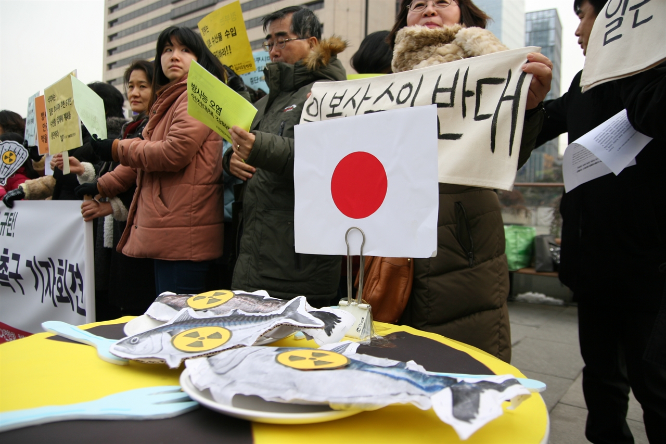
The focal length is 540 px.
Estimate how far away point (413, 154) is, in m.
1.11
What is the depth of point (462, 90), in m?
1.44
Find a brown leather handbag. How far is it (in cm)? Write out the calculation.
Position in the image: (387, 286)
Edge pixels: (385, 321), (389, 257)
Size in pixels = sqrt((389 - 385)**2 + (321 - 257)**2) = 64 px
Real size ~ 17.4 cm
Distance = focal length * real size / size in pixels = 540 * 17.4 / 64 = 146.8 cm
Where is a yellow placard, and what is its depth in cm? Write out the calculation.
Position in the image: (216, 102)
Edge pixels: (187, 76), (249, 130)
Size in pixels = sqrt((249 - 187)**2 + (130 - 76)**2) = 82 px
Real size ~ 24.3 cm
Distance = focal length * real size / size in pixels = 540 * 24.3 / 82 = 160.0 cm
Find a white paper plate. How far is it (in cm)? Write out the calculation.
Position in the image: (264, 407)
Edge pixels: (183, 390), (359, 413)
Size in pixels = sqrt((359 - 183)**2 + (413 - 390)**2) = 177 px
Real size ~ 24.8 cm
Distance = focal length * real size / size in pixels = 540 * 24.8 / 177 = 75.7 cm
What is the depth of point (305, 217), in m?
1.24
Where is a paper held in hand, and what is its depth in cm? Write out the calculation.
Position in the image: (602, 151)
Edge pixels: (563, 175), (637, 130)
Size in pixels = sqrt((637 - 563)**2 + (175 - 130)**2) = 87 px
Real size ~ 21.2 cm
Distance = focal length * real size / size in pixels = 540 * 21.2 / 87 = 131.6 cm
